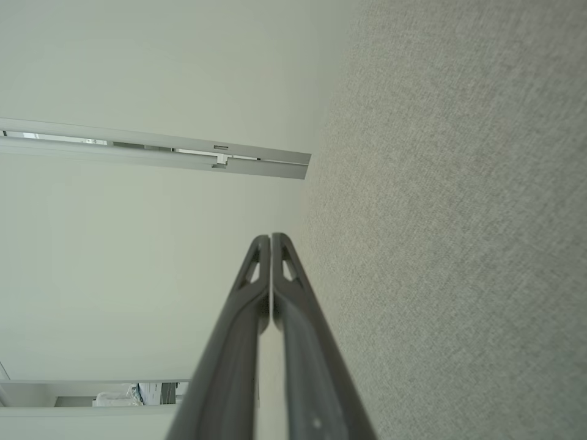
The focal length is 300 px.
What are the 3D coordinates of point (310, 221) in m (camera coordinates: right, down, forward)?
(0.021, 0.002, 0.388)

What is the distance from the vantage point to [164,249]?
87.6 cm

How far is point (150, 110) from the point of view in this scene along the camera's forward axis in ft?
2.14

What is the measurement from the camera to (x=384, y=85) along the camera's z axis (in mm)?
247

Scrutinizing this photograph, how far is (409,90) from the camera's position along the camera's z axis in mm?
216

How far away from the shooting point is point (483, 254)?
15.5 centimetres

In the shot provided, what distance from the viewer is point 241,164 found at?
76.9cm

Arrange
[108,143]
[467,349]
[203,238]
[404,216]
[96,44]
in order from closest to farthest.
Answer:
[467,349] → [404,216] → [96,44] → [108,143] → [203,238]

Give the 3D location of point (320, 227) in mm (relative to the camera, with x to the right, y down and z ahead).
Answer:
(30, 8, 349)

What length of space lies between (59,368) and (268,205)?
1.12m

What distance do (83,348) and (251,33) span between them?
3.984ft

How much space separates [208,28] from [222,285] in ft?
2.42

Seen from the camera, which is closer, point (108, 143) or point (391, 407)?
point (391, 407)

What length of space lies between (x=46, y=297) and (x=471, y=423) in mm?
1163

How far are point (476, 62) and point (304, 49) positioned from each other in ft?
1.83

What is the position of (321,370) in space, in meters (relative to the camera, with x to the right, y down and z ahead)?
(0.005, 0.029, 0.059)

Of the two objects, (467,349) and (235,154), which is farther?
(235,154)

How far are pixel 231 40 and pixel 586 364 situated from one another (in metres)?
0.69

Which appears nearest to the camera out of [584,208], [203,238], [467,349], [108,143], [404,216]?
[584,208]

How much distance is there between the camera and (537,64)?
13.6 centimetres

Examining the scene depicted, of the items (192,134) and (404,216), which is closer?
(404,216)

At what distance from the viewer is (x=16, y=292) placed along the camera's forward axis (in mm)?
854

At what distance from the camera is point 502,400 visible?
0.470ft
